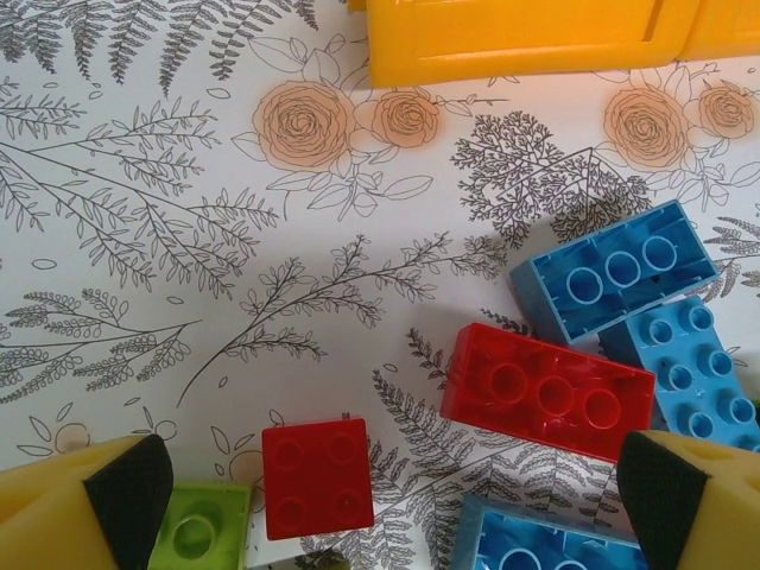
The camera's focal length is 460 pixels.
(1) To slide the red four-stud square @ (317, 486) until it touches the glossy red six-stud brick @ (515, 385), which way, left or right, must the red four-stud square be pushed as seen in the image?
Solution: Right.
(2) Would a left-to-right scan of this photo reach the red four-stud square before the glossy red six-stud brick @ (515, 385)?
Solution: Yes.
